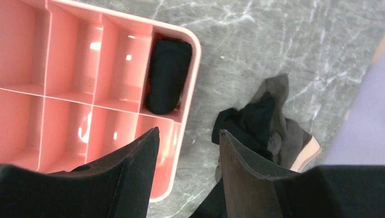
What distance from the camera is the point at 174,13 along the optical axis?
12.13 inches

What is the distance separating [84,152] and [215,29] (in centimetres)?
30.4

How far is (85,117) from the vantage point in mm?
325

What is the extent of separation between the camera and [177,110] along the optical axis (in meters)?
0.313

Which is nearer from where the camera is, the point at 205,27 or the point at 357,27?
the point at 205,27

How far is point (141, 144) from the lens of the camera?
4.17 inches

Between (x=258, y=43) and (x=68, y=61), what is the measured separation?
29.8 centimetres

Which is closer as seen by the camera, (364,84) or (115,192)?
(115,192)

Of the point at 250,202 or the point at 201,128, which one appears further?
the point at 201,128

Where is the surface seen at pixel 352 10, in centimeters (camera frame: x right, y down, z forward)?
(27.0, -16.9, 33.6)

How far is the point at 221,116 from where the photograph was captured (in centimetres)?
34.0

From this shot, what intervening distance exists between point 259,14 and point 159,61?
0.615ft

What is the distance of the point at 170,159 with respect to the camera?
0.323 m

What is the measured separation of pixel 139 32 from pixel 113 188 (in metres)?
0.266

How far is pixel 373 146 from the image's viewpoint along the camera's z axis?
1.069 feet

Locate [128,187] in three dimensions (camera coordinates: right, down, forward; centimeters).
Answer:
(-2.8, 3.3, 8.2)

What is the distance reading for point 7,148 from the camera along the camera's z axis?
11.12 inches
